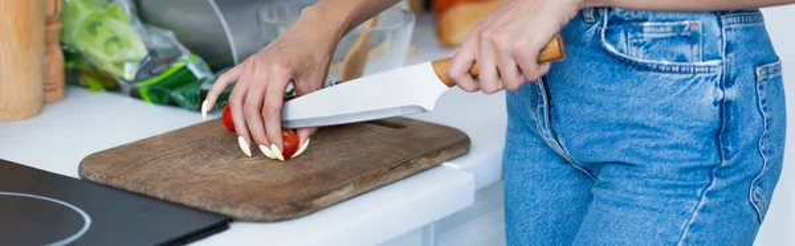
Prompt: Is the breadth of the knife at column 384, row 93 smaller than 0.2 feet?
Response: yes

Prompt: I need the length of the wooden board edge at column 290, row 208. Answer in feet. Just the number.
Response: 1.2

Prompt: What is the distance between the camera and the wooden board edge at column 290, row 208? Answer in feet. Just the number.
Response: 5.4

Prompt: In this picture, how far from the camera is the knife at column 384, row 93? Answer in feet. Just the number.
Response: 5.6

